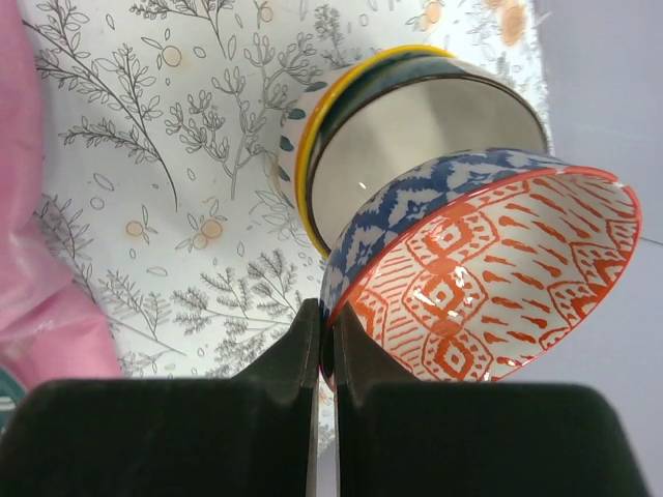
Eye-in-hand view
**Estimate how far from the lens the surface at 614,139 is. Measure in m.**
0.372

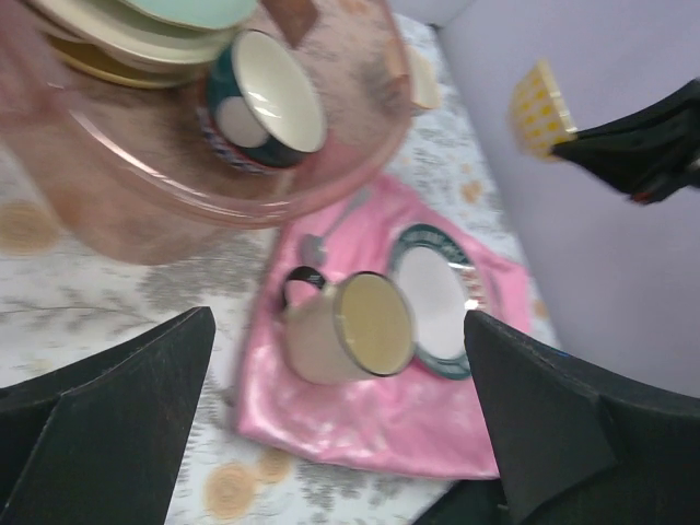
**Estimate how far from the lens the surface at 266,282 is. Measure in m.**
0.394

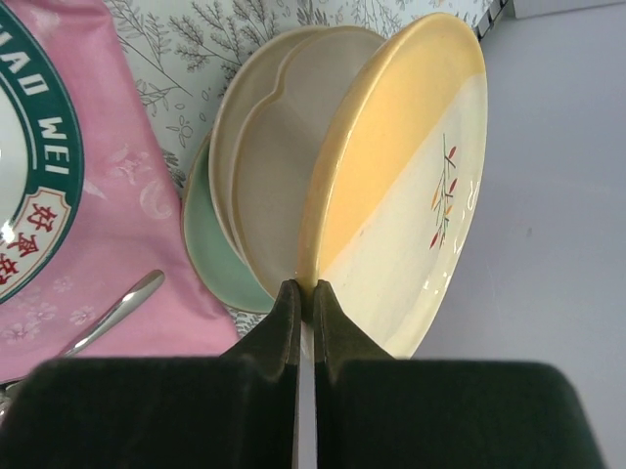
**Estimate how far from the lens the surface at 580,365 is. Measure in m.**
0.273

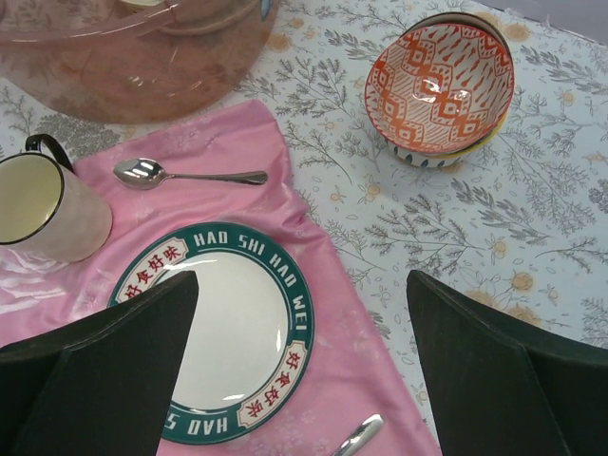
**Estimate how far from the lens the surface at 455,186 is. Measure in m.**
0.394

